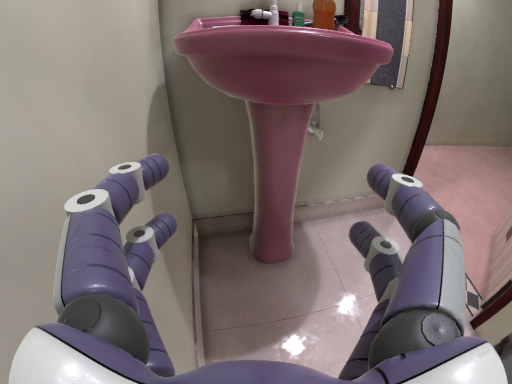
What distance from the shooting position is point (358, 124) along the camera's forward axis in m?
0.905

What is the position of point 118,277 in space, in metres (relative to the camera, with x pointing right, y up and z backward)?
(-0.046, -0.029, -0.065)

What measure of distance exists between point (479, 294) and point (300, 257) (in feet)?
3.331

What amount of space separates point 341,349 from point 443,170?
1864mm

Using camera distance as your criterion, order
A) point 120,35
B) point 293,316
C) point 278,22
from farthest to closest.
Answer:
point 293,316, point 278,22, point 120,35

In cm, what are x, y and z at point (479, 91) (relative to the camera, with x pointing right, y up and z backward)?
(267.9, 120.5, -167.7)

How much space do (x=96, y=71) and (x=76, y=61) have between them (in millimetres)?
54

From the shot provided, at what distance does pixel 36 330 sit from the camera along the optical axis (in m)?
0.029

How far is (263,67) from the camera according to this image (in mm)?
377

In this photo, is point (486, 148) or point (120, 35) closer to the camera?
point (120, 35)

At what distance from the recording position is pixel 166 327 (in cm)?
40.8

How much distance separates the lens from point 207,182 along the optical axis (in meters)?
0.951

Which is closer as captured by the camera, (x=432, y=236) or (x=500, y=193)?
(x=432, y=236)

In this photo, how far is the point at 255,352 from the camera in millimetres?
678

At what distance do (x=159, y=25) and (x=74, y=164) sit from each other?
24.29 inches

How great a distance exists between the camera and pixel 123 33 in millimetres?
305

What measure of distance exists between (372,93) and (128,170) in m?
0.969

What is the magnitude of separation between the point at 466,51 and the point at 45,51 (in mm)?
2978

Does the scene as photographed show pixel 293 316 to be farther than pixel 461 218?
No

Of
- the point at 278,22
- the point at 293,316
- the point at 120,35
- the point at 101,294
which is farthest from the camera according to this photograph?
the point at 293,316

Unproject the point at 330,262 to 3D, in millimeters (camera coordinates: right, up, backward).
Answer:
(337, -319, -984)

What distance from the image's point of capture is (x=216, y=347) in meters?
0.690

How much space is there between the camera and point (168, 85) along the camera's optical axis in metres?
0.684
